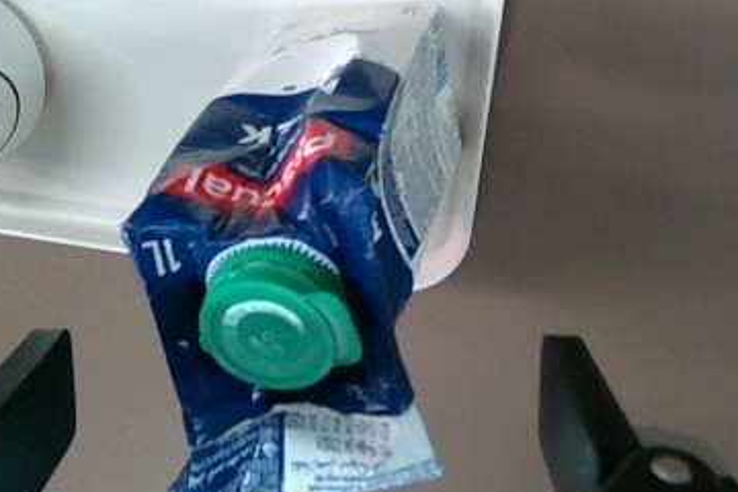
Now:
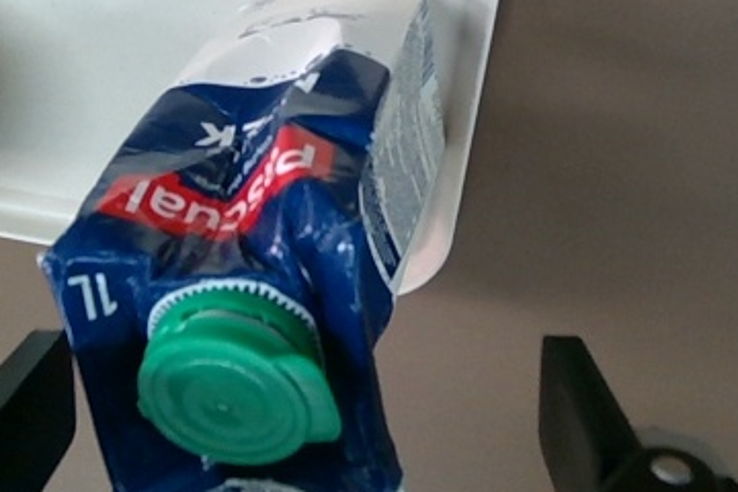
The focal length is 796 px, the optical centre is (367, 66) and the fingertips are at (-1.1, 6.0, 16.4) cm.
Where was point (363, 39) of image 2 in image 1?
[378, 50]
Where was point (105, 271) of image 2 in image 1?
[171, 236]
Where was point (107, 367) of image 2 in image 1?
[175, 311]
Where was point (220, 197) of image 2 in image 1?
[260, 182]
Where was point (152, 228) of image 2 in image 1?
[206, 204]
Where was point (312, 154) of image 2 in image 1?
[333, 140]
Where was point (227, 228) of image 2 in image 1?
[267, 204]
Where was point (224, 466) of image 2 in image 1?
[270, 392]
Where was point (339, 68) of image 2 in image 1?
[355, 74]
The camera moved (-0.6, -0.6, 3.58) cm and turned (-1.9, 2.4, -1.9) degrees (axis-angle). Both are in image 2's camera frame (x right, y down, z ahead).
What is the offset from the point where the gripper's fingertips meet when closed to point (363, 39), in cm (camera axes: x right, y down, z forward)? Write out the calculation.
Match in image 1: (378, 50)
Lens distortion: small, but the parallax is too slight for a reliable depth
Estimated depth ≈ 21.9 cm
Right of the camera = (x − centre x) × depth / focal length = (363 − 367) × 21.9 / 796 = -0.1 cm
Down from the camera = (y − centre y) × depth / focal length = (39 − 66) × 21.9 / 796 = -0.7 cm
From the fingertips = (right, down, depth) − fingertips = (-0.1, -0.7, 21.9) − (-1.1, 6.0, 16.4) = (1.0, -6.7, 5.5) cm
Would the fingertips close on that exact spot? no
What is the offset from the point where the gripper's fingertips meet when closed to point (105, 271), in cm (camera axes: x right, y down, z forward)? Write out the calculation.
Match in image 1: (171, 236)
Lens distortion: small
Without the rotation = (171, 236) rotated by (1.9, -2.4, 1.9) degrees = (131, 203)
Parallax in y = 203 − 271 = -68 px
Pixels from centre = 203 − 66 = 137 px
Depth = (focal length × move down − pixels from centre × move ahead) / parallax = (796 × (-0.6) − 137 × 3.58) / (-68) = (-477.6 − 490.46) / (-68) = -968.06 / (-68) = 14.2 cm
Right of the camera = (x − centre x) × depth / focal length = (105 − 367) × 14.2 / 796 = -4.7 cm
Down from the camera = (y − centre y) × depth / focal length = (271 − 66) × 14.2 / 796 = 3.7 cm
From the fingertips = (right, down, depth) − fingertips = (-4.7, 3.7, 14.2) − (-1.1, 6.0, 16.4) = (-3.6, -2.3, -2.2) cm
Would the fingertips close on that exact spot? no
